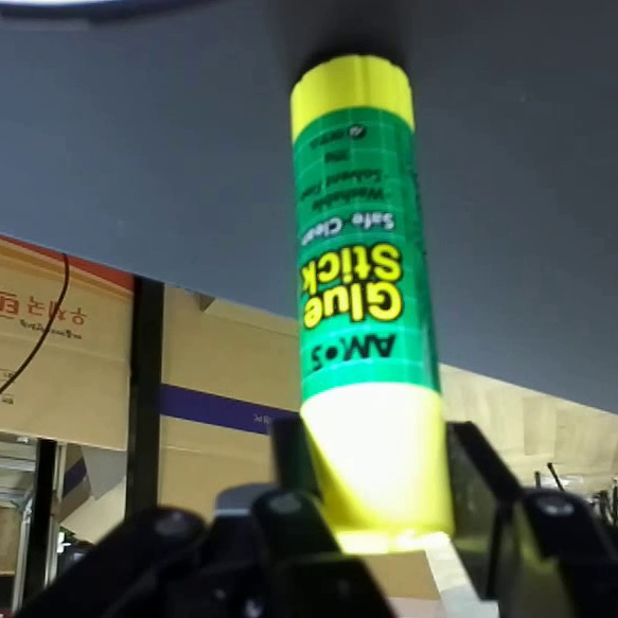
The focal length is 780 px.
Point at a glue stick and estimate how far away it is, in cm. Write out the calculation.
Position in the image: (365, 311)
Edges: (298, 310), (429, 297)
Apparent size = √((429 - 298)² + (310 - 297)²) = 132 px
True size ≈ 2.9 cm
Distance = focal length · true size / apparent size = 780 · 2.9 / 132 = 17.1 cm
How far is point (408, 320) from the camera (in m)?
0.17
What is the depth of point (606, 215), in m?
0.25
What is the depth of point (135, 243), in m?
0.26
